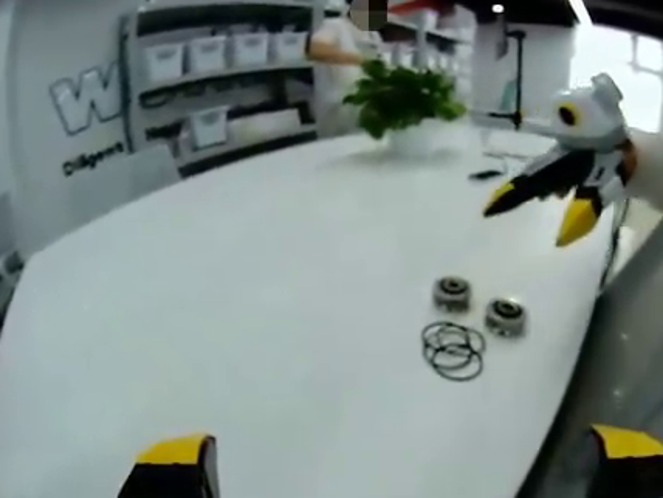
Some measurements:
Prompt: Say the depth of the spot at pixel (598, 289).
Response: Roughly 0.31m from the viewpoint.

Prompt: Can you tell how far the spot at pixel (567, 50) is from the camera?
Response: Its depth is about 3.42m.

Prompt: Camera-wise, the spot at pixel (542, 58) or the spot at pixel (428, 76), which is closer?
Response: Looks like the spot at pixel (428, 76).

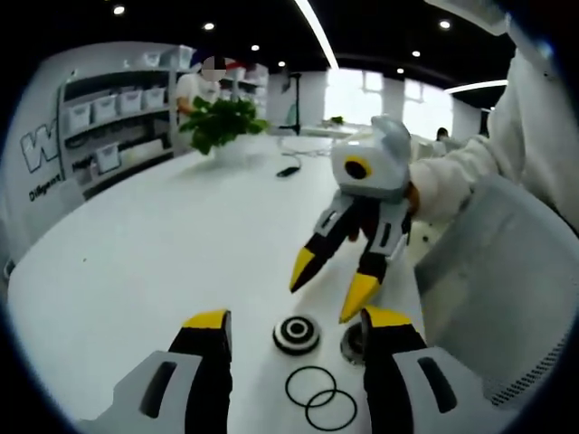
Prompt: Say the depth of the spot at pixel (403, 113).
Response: Roughly 3.88m from the viewpoint.

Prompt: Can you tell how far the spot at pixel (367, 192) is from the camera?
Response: Its depth is about 0.19m.

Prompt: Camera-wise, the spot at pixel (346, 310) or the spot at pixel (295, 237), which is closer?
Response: Looks like the spot at pixel (346, 310).

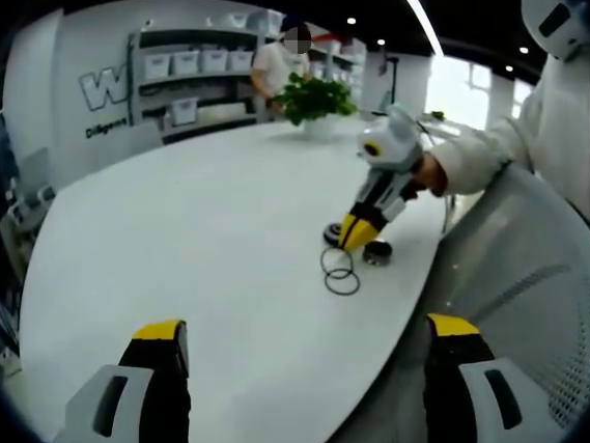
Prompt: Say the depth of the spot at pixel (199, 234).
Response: Roughly 0.34m from the viewpoint.

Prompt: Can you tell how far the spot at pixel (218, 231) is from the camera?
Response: Its depth is about 0.35m.

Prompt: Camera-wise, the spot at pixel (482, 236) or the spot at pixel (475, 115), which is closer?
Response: Looks like the spot at pixel (482, 236).

